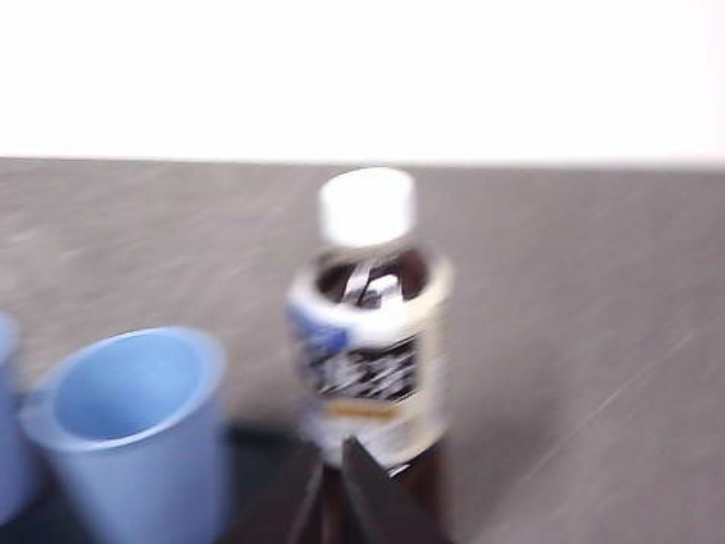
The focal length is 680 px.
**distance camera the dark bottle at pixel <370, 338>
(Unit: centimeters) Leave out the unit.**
24.4

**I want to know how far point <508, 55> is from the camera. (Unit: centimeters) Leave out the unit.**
68.9

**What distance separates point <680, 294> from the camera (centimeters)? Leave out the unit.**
53.1

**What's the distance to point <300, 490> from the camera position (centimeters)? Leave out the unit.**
9.9

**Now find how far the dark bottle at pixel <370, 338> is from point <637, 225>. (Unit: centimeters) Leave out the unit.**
45.1

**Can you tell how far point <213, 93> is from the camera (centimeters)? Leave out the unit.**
77.5

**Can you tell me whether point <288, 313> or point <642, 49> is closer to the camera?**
point <288, 313>

